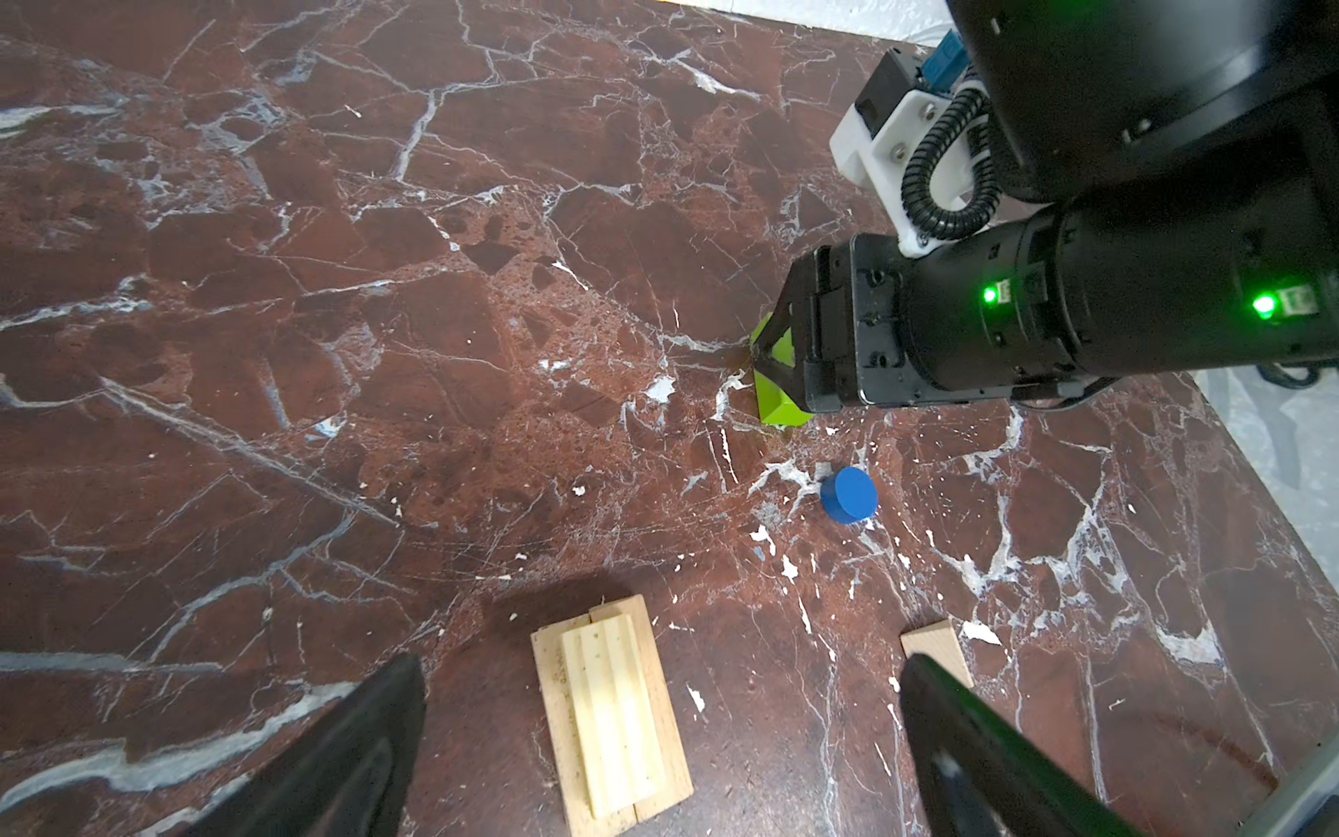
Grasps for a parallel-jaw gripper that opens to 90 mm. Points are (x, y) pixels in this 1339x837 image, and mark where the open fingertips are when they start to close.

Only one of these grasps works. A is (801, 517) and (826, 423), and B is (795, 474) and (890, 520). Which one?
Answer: B

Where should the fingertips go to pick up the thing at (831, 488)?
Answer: [[826, 458], [863, 540]]

